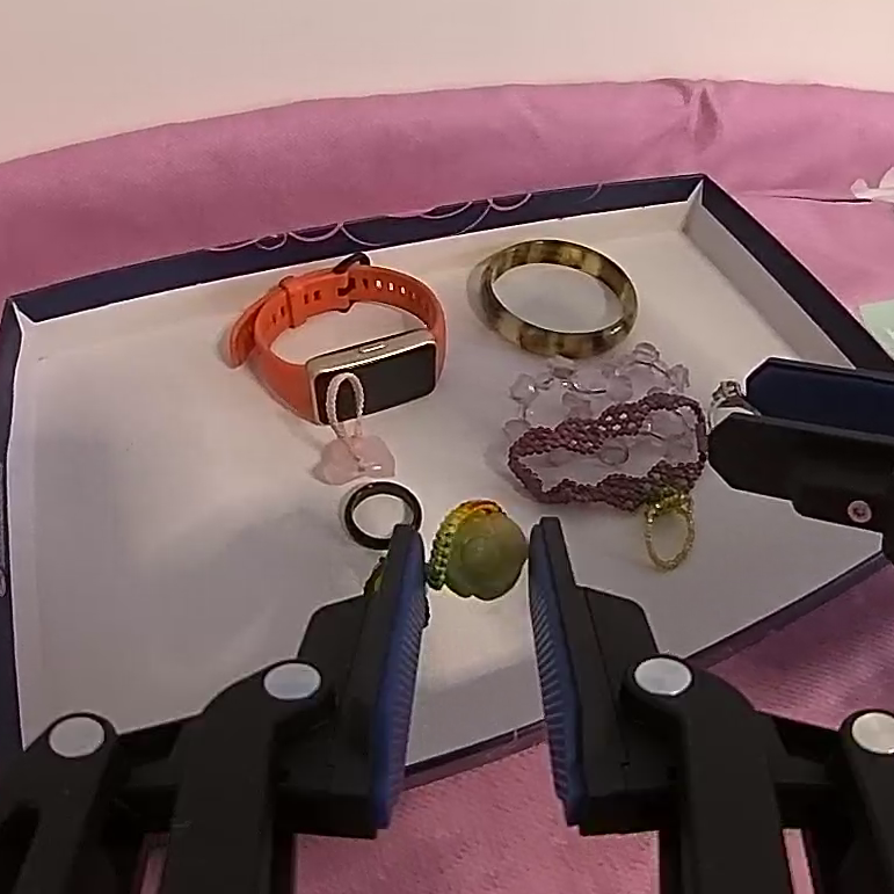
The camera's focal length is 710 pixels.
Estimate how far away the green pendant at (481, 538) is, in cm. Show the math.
True size ~ 1.8 cm
Opposite edges: (470, 597), (489, 501)
Size in pixels = sqrt((489 - 470)**2 + (597 - 501)**2) = 98 px
Distance from the camera = focal length * true size / size in pixels = 710 * 1.8 / 98 = 13.0 cm
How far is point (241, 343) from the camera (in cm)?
23.5
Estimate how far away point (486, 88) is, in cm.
33.2
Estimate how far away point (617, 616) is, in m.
0.092
